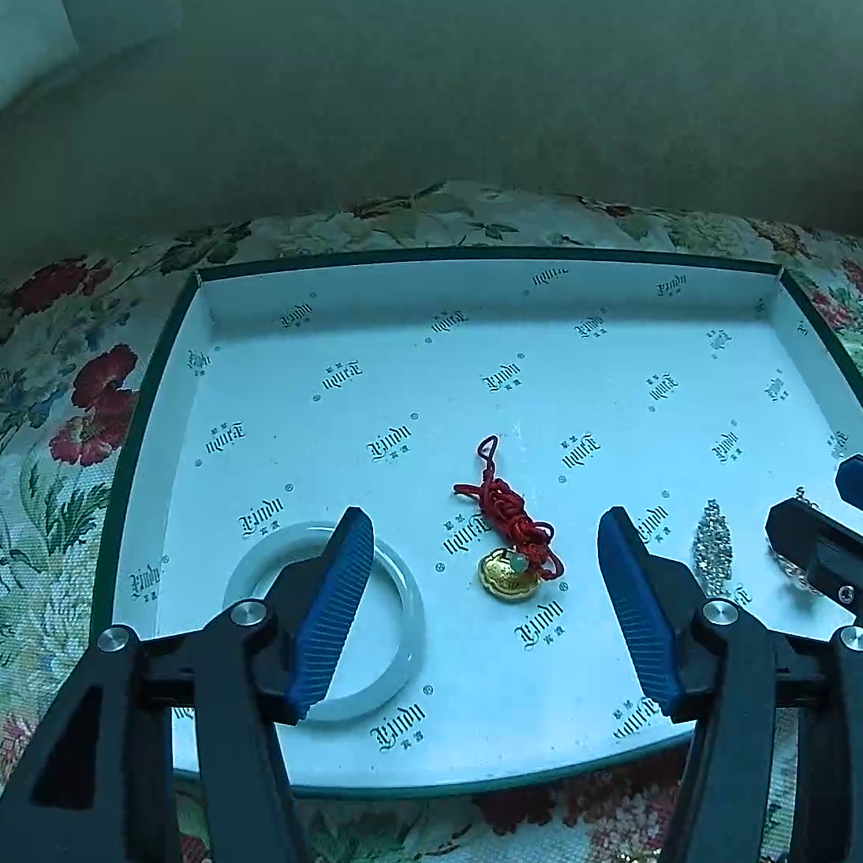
[request] Does the gold charm seen at [506, 577] measure wider than 4 centimetres across? Return a boolean.
[reply] false
[request] How far is the gold charm seen at [506, 577] from where the picture was taken? (Unit: centimeters)
[reply] ~15.7 centimetres
[request] Give the depth of the shallow white tray relative to the camera. (Unit: centimeters)
[reply] ~22.4 centimetres
